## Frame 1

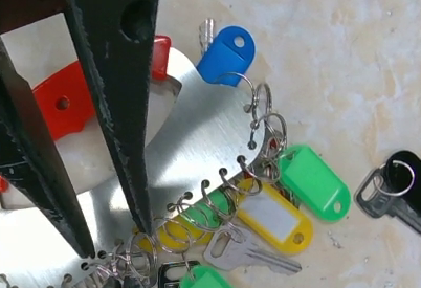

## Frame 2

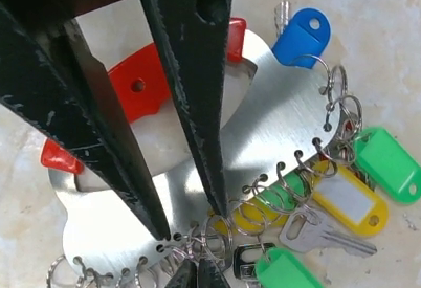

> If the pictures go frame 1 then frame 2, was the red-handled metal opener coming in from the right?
No.
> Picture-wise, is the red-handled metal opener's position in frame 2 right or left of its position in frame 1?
Right.
